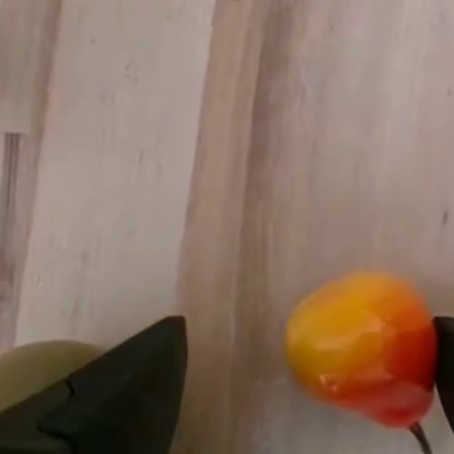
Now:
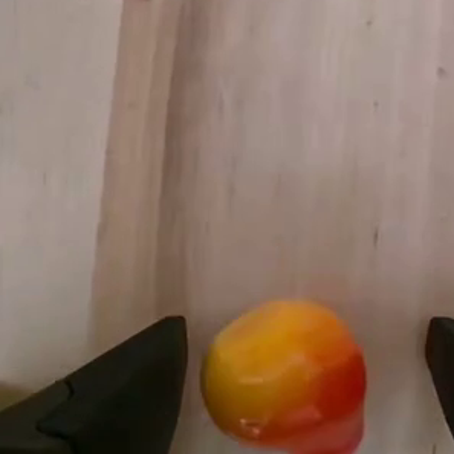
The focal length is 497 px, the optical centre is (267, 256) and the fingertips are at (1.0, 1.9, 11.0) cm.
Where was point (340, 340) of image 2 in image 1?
[414, 306]
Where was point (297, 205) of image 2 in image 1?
[372, 188]
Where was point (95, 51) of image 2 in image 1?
[190, 46]
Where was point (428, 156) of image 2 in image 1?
out of view
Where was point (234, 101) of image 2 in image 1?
[316, 90]
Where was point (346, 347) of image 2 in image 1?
[418, 313]
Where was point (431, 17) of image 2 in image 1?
out of view
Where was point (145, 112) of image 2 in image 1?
[234, 101]
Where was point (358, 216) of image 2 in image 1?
[429, 199]
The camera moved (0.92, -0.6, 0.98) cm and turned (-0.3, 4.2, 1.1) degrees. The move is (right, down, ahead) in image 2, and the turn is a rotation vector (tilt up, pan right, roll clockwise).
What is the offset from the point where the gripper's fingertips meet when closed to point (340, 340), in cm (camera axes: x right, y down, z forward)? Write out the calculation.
Same point in image 1: (414, 306)
Lens distortion: small
With the camera's turn undone = (414, 306) rotated by (0.3, -4.2, -1.1) degrees = (376, 300)
Disparity in y = 300 - 340 = -40 px
Pixels from centre = 300 - 256 = 44 px
Depth = (focal length * move down - pixels from centre * move ahead) / disparity = (497 * (-0.6) - 44 * 0.98) / (-40) = (-298.2 - 43.12) / (-40) = -341.32 / (-40) = 8.5 cm
Right of the camera = (x - centre x) * depth / focal length = (340 - 267) * 8.5 / 497 = 1.2 cm
Down from the camera = (y - centre y) * depth / focal length = (340 - 256) * 8.5 / 497 = 1.4 cm
From the fingertips = (right, down, depth) - fingertips = (1.2, 1.4, 8.5) - (1.0, 1.9, 11.0) = (0.2, -0.5, -2.5) cm
Between the fingers? maybe
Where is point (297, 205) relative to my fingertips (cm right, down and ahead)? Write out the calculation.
Same point in image 1: (372, 188)
Lens distortion: small
With the camera's turn undone = (372, 188) rotated by (0.3, -4.2, -1.1) degrees = (333, 185)
Disparity in x = 333 - 297 = 36 px
Pixels from centre = 333 - 267 = 66 px
Depth = (focal length * move right - pixels from centre * move ahead) / disparity = (497 * 0.92 - 66 * 0.98) / 36 = (457.24 - 64.68) / 36 = 392.56 / 36 = 10.9 cm
Right of the camera = (x - centre x) * depth / focal length = (297 - 267) * 10.9 / 497 = 0.7 cm
Down from the camera = (y - centre y) * depth / focal length = (205 - 256) * 10.9 / 497 = -1.1 cm
From the fingertips = (right, down, depth) - fingertips = (0.7, -1.1, 10.9) - (1.0, 1.9, 11.0) = (-0.3, -3.0, -0.1) cm
Between the fingers? no
